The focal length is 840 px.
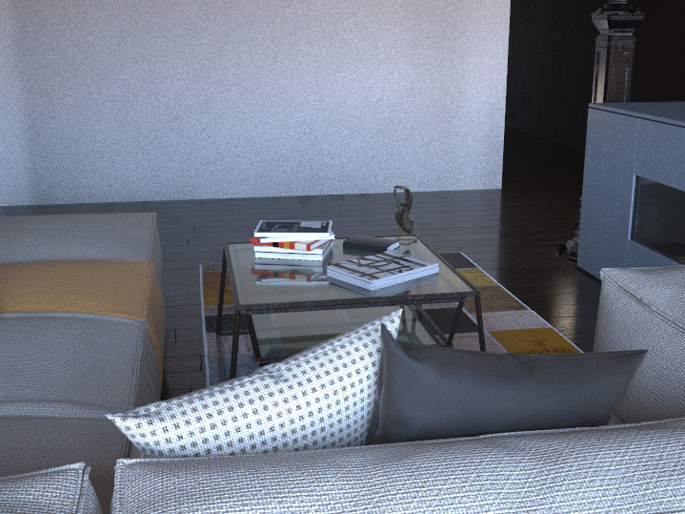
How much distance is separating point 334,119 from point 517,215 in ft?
4.92

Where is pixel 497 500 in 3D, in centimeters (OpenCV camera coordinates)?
(19, 30, 104)

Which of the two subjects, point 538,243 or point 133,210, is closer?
point 538,243

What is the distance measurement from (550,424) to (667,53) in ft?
20.4

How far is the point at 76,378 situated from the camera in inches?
79.8

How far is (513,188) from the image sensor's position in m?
6.42

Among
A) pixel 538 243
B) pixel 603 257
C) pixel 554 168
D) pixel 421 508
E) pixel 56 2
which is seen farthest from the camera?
pixel 554 168

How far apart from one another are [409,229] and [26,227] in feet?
5.12

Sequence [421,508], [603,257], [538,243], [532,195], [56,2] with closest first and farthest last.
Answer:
[421,508]
[603,257]
[538,243]
[56,2]
[532,195]

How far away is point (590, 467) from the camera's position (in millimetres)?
1100

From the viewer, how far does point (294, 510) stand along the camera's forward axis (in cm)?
101

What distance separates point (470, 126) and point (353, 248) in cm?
339

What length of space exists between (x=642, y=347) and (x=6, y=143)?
4974 mm

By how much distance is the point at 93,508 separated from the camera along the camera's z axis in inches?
42.5

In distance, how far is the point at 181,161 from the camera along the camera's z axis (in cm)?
593

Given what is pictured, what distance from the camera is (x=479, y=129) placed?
626 cm

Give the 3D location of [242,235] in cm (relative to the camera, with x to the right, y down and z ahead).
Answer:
(-59, -13, 501)

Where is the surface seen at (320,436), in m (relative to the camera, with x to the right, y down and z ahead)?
(-0.03, 0.27, 1.27)

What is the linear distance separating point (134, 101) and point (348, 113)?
1483mm

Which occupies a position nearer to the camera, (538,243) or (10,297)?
(10,297)

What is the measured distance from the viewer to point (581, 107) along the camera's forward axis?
831cm

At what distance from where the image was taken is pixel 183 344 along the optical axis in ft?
10.9

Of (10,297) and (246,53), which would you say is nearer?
(10,297)
